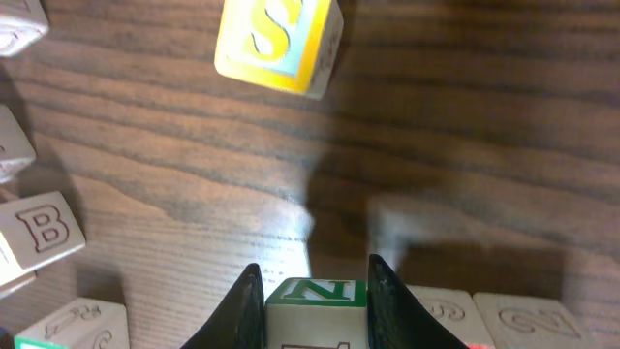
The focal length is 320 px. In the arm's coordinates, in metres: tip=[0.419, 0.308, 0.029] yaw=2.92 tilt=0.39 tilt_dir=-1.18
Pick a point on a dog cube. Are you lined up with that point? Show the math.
Dog cube: at (24, 25)
Spot straight below the gripper: (306, 288)
Gap right in the image ≈ -0.126 m
Gap up in the image ≈ 0.091 m
Image right, in the arm's axes = (cos(yaw), sin(yaw)) = (cos(2.92), sin(2.92)) = (-0.976, 0.220)
Image up, in the arm's axes = (-sin(yaw), cos(yaw)) = (-0.220, -0.976)
Move = gap right · image right + gap up · image up = -0.126 · (-0.976, 0.220) + 0.091 · (-0.220, -0.976) = (0.103, -0.117) m
Target = tip + move = (0.419, 0.308) + (0.103, -0.117) = (0.522, 0.191) m
Distance to move = √(0.103² + (-0.117)²) = 0.156 m
Lined up (within 0.02 m)? 0.156 ≥ 0.02, so no
